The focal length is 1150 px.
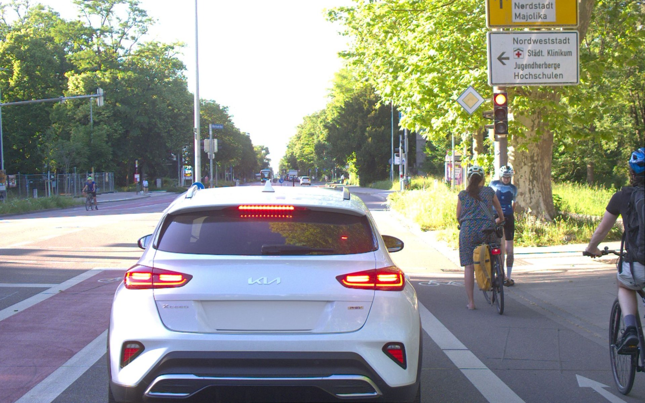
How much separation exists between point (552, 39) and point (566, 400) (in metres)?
15.0

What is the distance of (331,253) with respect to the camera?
6.28 meters

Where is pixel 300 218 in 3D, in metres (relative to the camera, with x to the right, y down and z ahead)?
(-0.11, 0.12, 6.53)

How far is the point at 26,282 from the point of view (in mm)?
16860

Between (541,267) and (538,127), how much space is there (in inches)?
279

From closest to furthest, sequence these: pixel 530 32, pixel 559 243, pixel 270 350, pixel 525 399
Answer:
pixel 270 350 → pixel 525 399 → pixel 530 32 → pixel 559 243

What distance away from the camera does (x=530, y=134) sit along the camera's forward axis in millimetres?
24650

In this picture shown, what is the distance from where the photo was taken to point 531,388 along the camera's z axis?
28.7 ft

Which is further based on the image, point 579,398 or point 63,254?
point 63,254

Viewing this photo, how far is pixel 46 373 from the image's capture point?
9.15 meters

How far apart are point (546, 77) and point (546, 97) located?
3527mm

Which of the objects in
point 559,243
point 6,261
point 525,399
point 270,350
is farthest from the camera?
point 559,243

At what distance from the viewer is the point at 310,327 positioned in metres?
6.11

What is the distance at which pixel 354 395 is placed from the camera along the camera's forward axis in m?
6.07

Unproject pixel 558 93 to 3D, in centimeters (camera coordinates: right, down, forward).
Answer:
(529, -229, 2561)

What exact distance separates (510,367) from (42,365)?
3895mm

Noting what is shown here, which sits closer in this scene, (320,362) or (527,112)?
(320,362)

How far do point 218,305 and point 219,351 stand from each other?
0.24 meters

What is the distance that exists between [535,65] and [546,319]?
399 inches

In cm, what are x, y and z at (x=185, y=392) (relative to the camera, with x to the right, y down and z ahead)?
(-71, 103, 611)

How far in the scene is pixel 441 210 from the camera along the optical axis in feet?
110

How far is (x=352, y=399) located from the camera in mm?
6091

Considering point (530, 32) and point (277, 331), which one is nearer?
point (277, 331)
